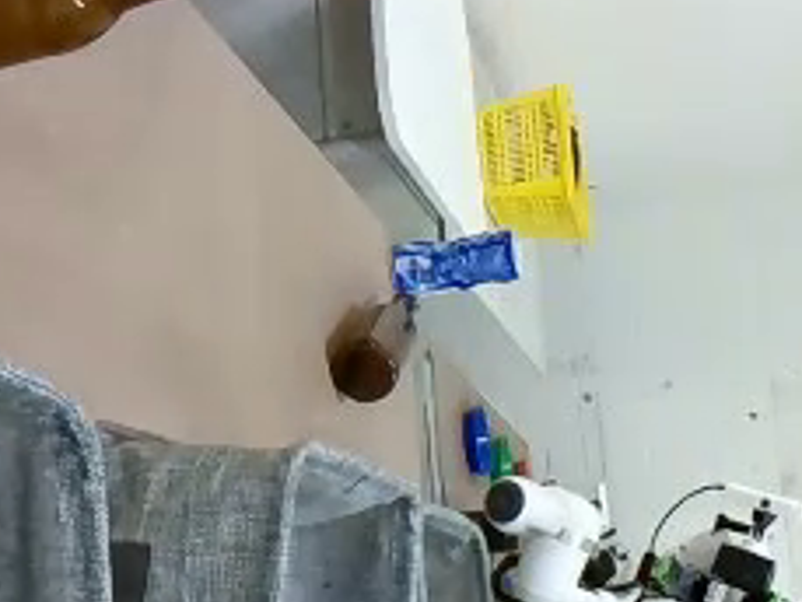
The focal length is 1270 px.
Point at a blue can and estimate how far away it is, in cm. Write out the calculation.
Location: (453, 264)
Endpoints: (394, 274), (519, 255)
Span in pixels = sqrt((519 - 394)^2 + (274 - 255)^2) = 126 px
Physical span ≈ 12.3 cm
Distance = focal length * physical span / span in pixels = 1270 * 12.3 / 126 = 124.0 cm
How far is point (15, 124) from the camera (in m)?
0.54
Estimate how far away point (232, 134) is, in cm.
83.1
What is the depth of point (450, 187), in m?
1.63
